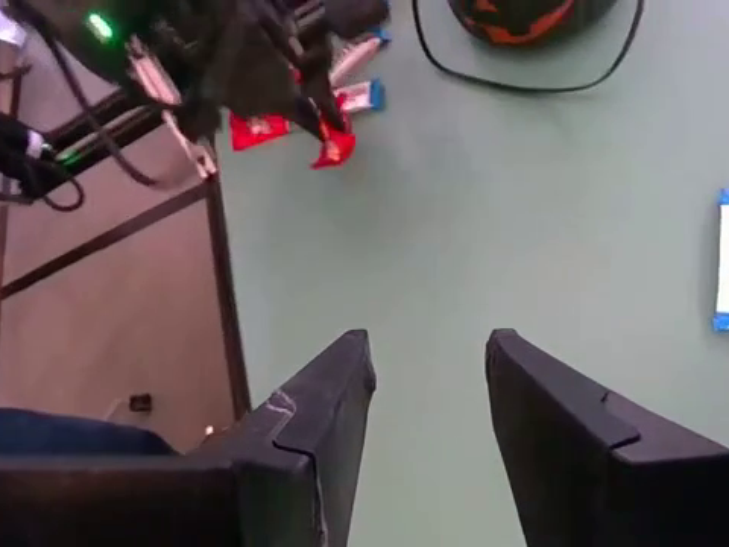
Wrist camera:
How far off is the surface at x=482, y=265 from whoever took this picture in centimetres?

37.6 cm.

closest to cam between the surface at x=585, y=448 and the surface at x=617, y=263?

The surface at x=585, y=448.

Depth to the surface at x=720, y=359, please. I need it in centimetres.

29.1 cm.

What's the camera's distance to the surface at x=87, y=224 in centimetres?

192.9 cm.

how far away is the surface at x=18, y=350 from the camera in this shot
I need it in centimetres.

185.3 cm.

